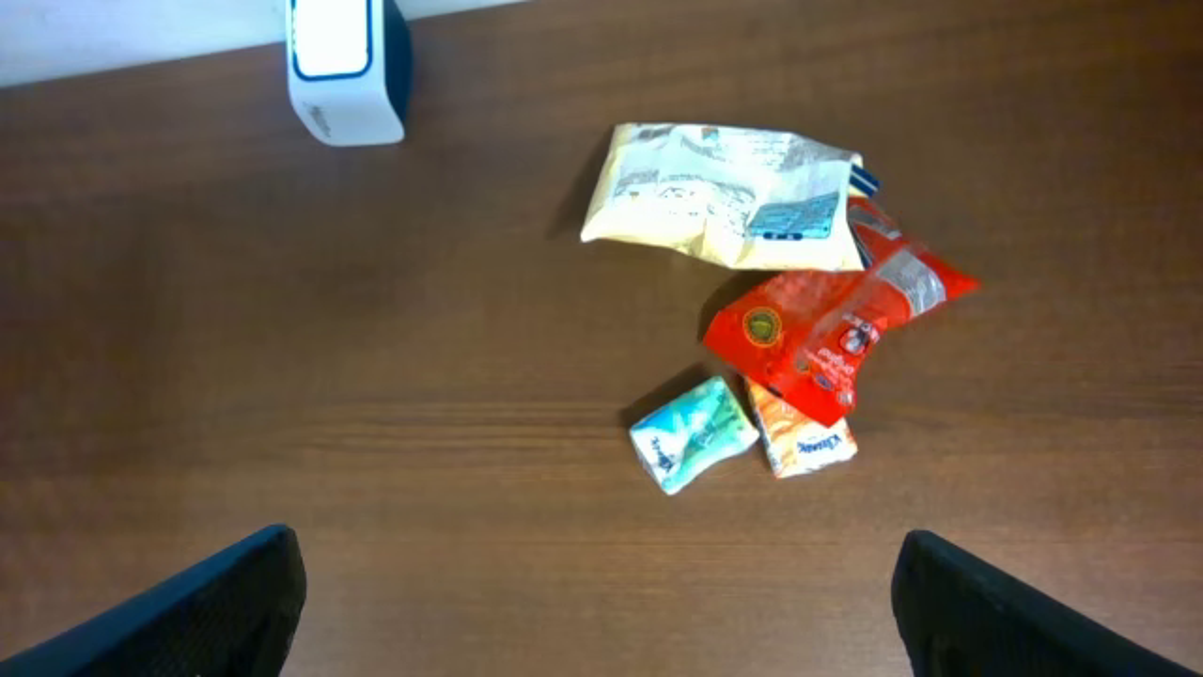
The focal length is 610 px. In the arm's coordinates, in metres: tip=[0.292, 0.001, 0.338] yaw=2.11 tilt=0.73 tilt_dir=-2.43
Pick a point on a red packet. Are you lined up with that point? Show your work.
Red packet: pixel (796, 335)
Where the gripper would land if lowered vertically: (676, 529)
Error right in the picture: about 0.085 m
Error up in the picture: about 0.124 m
Picture right, in the arm's axes = (cos(yaw), sin(yaw)) = (cos(2.11), sin(2.11)) = (-0.513, 0.858)
Picture up, in the arm's axes = (-sin(yaw), cos(yaw)) = (-0.858, -0.513)
Move = error right * picture right + error up * picture up = 0.085 * (-0.513, 0.858) + 0.124 * (-0.858, -0.513) = (-0.150, 0.009) m
New position = tip + move = (0.292, 0.001) + (-0.150, 0.009) = (0.142, 0.010) m
Distance to move = sqrt((-0.150)^2 + 0.009^2) = 0.150 m
Lined up (within 0.02 m)? 0.150 >= 0.02, so no
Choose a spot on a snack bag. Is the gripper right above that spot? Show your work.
Snack bag: pixel (696, 431)
Where the gripper would land if lowered vertically: (676, 529)
Error right in the picture: about 0.017 m
Error up in the picture: about 0.064 m
Picture right, in the arm's axes = (cos(yaw), sin(yaw)) = (cos(2.11), sin(2.11)) = (-0.513, 0.858)
Picture up, in the arm's axes = (-sin(yaw), cos(yaw)) = (-0.858, -0.513)
Move = error right * picture right + error up * picture up = 0.017 * (-0.513, 0.858) + 0.064 * (-0.858, -0.513) = (-0.064, -0.018) m
New position = tip + move = (0.292, 0.001) + (-0.064, -0.018) = (0.228, -0.017) m
Distance to move = sqrt((-0.064)^2 + (-0.018)^2) = 0.066 m
Lined up (within 0.02 m)? 0.066 >= 0.02, so no
